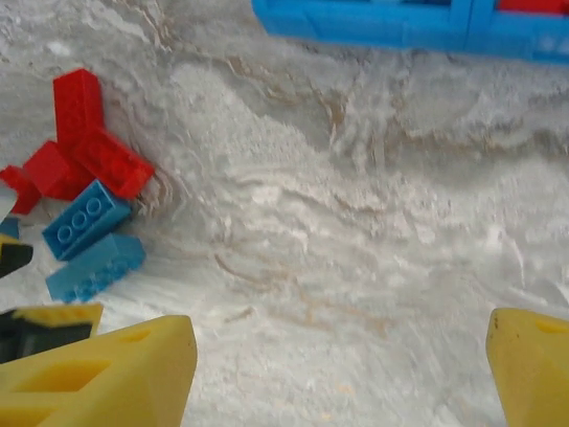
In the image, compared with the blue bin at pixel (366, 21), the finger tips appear lower.
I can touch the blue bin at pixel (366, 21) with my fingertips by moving 2.1 centimetres right, 4.9 centimetres up and 22.9 centimetres forward.
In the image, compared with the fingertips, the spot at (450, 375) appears lower.
